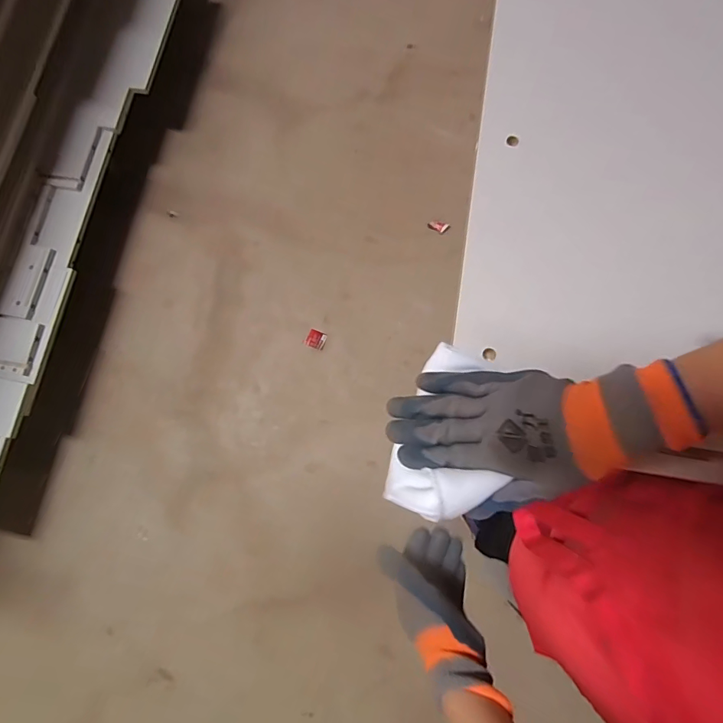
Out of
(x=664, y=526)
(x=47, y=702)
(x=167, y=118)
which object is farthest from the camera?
(x=167, y=118)

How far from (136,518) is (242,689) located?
1.647 ft

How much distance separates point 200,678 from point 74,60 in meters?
1.628

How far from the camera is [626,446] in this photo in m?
0.306

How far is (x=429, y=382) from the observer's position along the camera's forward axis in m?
0.380

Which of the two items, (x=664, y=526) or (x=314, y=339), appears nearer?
(x=664, y=526)

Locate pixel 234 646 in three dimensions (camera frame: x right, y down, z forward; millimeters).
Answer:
(-317, 711, 1089)

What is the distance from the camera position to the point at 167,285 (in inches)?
49.87

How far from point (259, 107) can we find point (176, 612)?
1.505 meters

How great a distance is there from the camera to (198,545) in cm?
110.6

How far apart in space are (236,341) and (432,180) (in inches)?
30.23

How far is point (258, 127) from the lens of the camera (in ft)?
4.718

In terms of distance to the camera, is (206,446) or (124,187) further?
(124,187)

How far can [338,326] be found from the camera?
4.103 ft

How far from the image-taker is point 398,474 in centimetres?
38.9

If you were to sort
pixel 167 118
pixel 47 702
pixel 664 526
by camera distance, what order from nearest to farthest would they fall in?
pixel 664 526
pixel 47 702
pixel 167 118

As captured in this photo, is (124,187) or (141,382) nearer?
(141,382)

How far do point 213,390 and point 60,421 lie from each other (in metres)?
0.421

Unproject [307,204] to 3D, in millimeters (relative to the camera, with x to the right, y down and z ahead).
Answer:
(-167, -487, 1372)

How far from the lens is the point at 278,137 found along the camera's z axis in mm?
1426

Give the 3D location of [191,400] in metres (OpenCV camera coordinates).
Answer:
(-0.474, 0.109, 1.217)

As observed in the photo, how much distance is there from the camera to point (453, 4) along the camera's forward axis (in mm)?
1495

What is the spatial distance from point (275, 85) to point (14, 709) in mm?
1873
